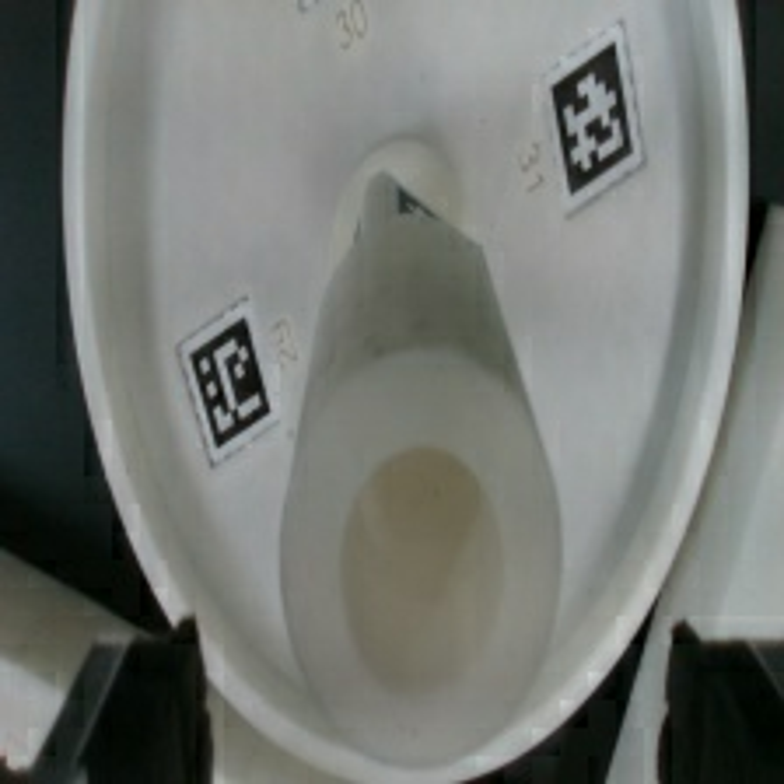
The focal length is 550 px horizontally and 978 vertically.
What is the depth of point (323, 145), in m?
0.17
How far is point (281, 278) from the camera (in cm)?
17.6
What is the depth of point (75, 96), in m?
0.17
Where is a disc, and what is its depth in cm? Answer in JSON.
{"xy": [211, 141], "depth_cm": 17.0}
